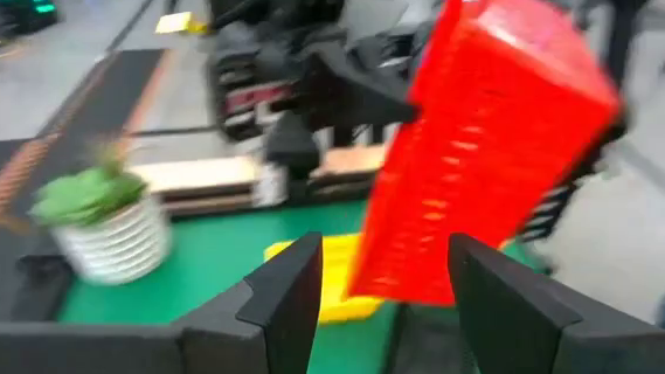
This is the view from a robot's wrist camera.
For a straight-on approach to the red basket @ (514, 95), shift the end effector seven centimetres to the right and three centimetres up.
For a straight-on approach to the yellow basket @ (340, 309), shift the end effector two centimetres to the left and twenty-seven centimetres down.
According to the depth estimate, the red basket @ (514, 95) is nineteen centimetres from the camera.
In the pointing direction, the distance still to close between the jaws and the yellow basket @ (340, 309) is thirty-three centimetres.
